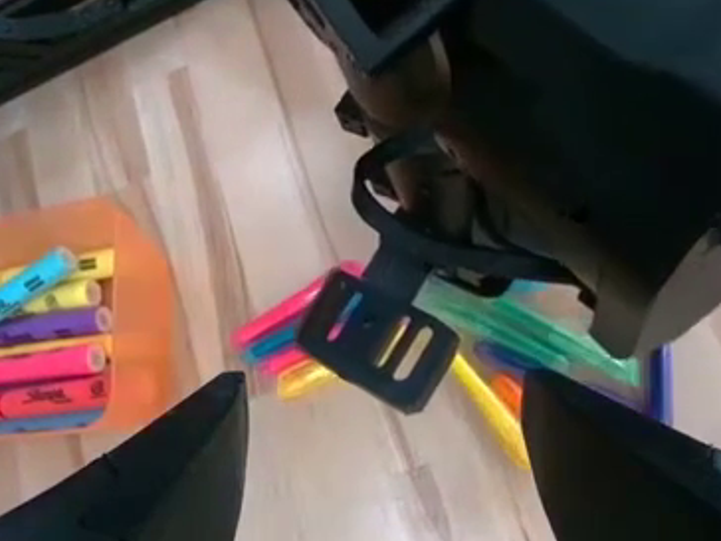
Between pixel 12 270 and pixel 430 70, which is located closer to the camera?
pixel 430 70

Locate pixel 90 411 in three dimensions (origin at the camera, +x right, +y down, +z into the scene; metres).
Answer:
(-0.156, 0.081, 0.362)

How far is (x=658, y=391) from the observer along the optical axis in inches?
12.17

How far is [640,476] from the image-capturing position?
75 millimetres

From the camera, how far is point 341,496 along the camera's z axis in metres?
0.34

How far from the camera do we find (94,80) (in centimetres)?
46.3

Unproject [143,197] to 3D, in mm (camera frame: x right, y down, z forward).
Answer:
(-144, -48, 423)

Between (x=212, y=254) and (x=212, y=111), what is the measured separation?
10.1 centimetres

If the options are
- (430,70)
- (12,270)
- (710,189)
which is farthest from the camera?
(12,270)

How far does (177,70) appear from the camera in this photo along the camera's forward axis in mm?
447

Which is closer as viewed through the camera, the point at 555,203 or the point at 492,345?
the point at 555,203

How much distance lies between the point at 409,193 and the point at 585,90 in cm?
10.5

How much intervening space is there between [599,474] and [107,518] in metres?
0.06

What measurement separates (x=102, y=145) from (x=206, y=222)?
108 millimetres

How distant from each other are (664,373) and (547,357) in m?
0.05

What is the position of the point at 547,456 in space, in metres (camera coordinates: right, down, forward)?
(0.029, 0.029, 0.099)

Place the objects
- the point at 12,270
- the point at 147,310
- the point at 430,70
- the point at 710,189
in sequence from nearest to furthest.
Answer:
the point at 710,189 < the point at 430,70 < the point at 147,310 < the point at 12,270

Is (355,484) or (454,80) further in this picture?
(355,484)

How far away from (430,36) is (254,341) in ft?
0.87

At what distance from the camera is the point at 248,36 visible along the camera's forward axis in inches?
17.31

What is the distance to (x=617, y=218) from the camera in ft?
0.40

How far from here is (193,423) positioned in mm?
82

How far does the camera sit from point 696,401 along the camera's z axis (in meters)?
0.31
